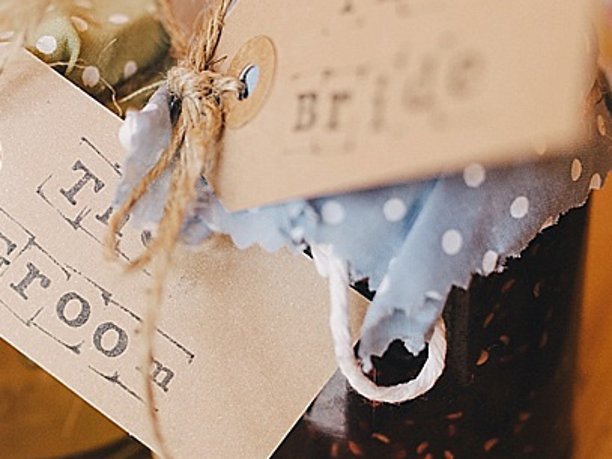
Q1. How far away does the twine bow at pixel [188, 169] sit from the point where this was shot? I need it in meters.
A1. approximately 0.287 meters

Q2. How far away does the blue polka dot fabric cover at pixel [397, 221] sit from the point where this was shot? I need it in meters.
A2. approximately 0.284 meters

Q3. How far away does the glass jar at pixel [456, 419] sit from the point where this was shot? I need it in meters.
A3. approximately 0.305 meters

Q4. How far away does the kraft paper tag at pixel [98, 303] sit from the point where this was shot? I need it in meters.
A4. approximately 0.303 meters

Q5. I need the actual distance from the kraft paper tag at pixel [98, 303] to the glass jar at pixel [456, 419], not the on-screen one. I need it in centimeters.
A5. approximately 5.9 centimeters

